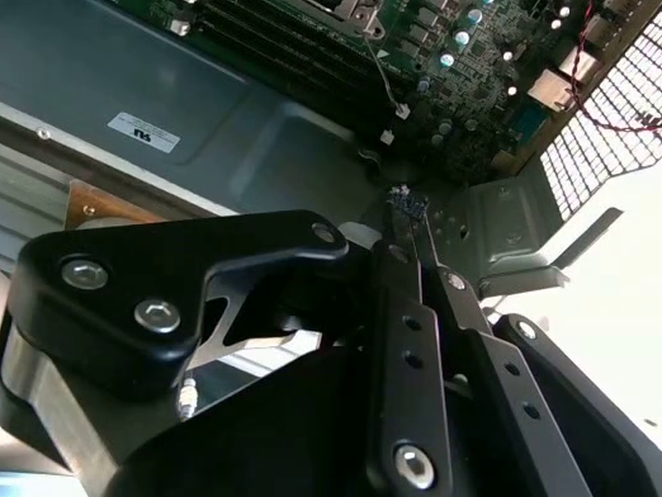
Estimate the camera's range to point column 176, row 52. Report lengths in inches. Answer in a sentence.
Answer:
From the lens, point column 176, row 52 is about 12.4 inches away.
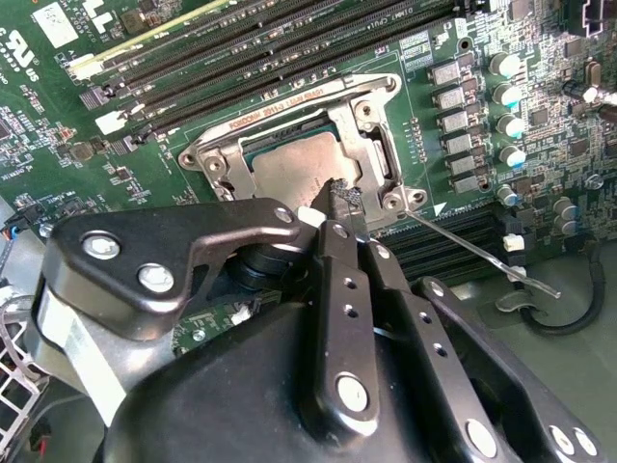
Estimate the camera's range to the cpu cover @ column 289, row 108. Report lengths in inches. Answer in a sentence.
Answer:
From the lens, the cpu cover @ column 289, row 108 is about 6.3 inches away.
